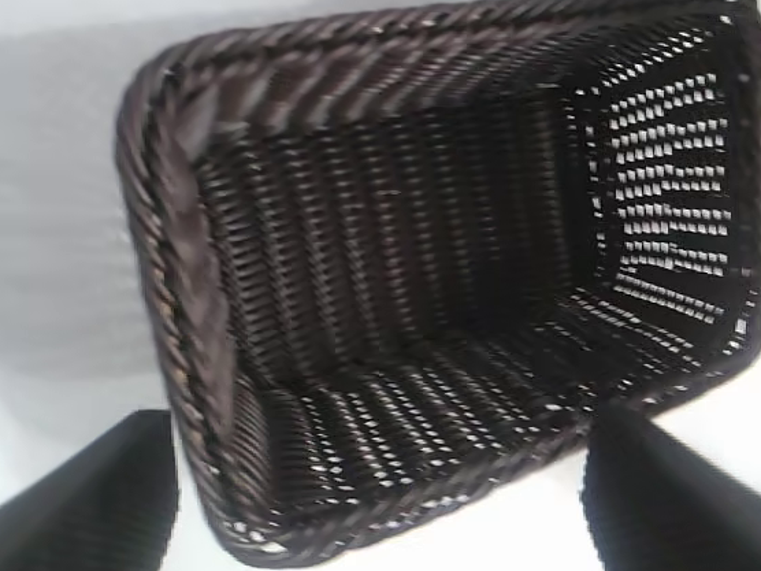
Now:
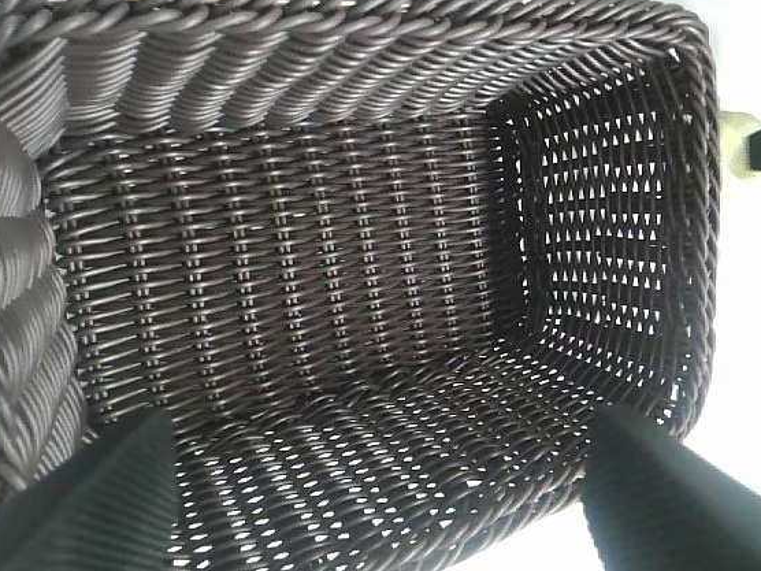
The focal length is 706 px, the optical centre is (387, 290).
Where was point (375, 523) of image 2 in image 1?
[470, 439]
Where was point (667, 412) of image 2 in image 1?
[734, 344]
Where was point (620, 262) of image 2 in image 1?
[688, 212]
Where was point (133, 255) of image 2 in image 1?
[266, 235]
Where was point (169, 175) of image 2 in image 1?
[288, 169]
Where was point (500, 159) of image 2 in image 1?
[572, 127]
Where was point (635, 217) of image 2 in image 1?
[700, 170]
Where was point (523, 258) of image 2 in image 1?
[597, 214]
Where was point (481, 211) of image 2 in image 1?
[555, 175]
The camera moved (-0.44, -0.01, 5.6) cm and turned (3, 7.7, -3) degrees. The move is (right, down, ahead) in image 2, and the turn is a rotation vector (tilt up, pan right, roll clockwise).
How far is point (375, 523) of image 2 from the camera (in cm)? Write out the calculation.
In image 1: (470, 439)
Lens distortion: small
Corrected for the turn = (470, 439) rotated by (-3, -7.7, 3) degrees = (366, 479)
Shift in y = 479 - 523 = -44 px
Pixels from centre = 479 - 290 = 189 px
Depth = (focal length × move down - pixels from centre × move ahead) / shift = (706 × (-0.01) - 189 × 5.6) / (-44) = (-7.06 - 1058.4) / (-44) = -1065.46 / (-44) = 24.2 cm
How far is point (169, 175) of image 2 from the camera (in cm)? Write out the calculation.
In image 1: (288, 169)
Lens distortion: small
Corrected for the turn = (288, 169) rotated by (-3, -7.7, 3) degrees = (196, 196)
Shift in x = 196 - 169 = 27 px
Pixels from centre = 196 - 387 = -191 px
Depth = (focal length × move right - pixels from centre × move ahead) / shift = (706 × (-0.44) - (-191) × 5.6) / 27 = (-310.64 - (-1069.6)) / 27 = 758.96 / 27 = 28.1 cm
